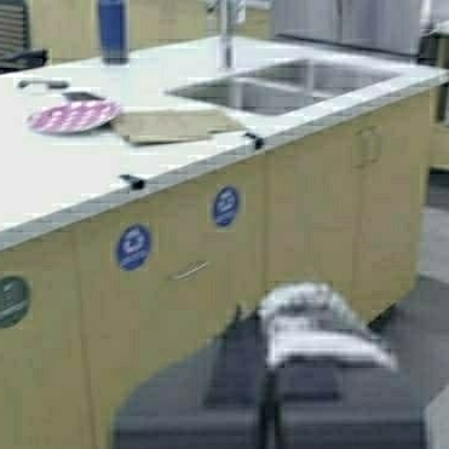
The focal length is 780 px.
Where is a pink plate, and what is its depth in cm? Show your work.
Pixel: (82, 115)
Edges: (28, 123), (120, 111)
Span in the image = sqrt((120 - 28)^2 + (123 - 111)^2) = 93 px
Actual span: about 20.0 cm
Distance = focal length * actual span / span in the image = 780 * 20.0 / 93 = 167.7 cm
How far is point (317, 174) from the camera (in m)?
2.06
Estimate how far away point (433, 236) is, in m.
3.44
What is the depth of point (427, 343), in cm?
261.3
